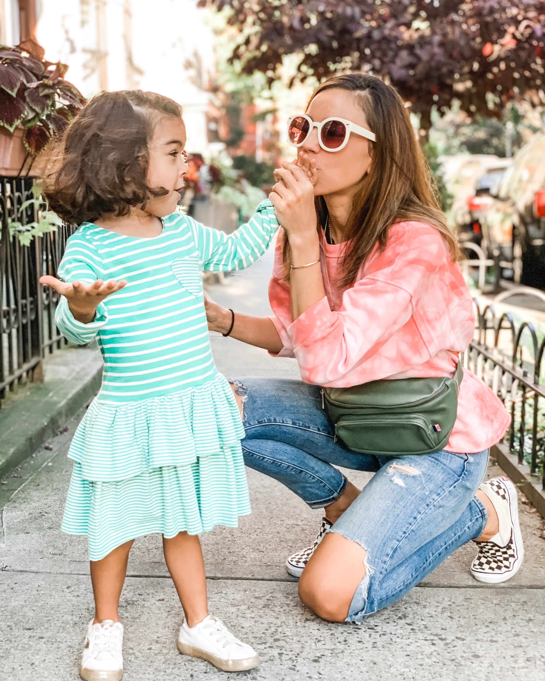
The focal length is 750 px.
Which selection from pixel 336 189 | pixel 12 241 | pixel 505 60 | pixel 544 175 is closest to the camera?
pixel 336 189

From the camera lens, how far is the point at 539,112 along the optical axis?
29.0ft

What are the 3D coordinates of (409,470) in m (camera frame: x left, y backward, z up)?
(-0.40, -2.15, -0.37)

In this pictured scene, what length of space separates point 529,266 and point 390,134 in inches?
285

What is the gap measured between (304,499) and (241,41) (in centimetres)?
513

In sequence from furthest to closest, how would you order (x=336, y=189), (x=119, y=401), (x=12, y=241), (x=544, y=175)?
1. (x=544, y=175)
2. (x=12, y=241)
3. (x=336, y=189)
4. (x=119, y=401)

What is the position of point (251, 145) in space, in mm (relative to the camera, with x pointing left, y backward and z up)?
(938, -33906, 8882)

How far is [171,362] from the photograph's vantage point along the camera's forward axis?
1.87 meters

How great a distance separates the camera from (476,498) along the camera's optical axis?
237cm

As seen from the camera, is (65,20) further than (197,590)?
Yes

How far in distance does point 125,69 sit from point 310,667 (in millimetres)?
14107

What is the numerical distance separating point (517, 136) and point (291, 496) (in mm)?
30893

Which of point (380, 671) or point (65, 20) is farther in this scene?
point (65, 20)

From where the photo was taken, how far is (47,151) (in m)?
2.28

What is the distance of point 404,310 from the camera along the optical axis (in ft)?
6.73

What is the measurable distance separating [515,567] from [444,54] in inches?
154

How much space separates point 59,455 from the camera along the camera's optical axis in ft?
11.3

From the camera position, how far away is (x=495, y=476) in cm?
328

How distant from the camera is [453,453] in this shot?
222 cm

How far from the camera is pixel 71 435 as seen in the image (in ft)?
12.1

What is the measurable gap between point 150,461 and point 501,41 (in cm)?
455

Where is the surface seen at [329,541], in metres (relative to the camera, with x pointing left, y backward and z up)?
(-0.16, -2.08, -0.56)
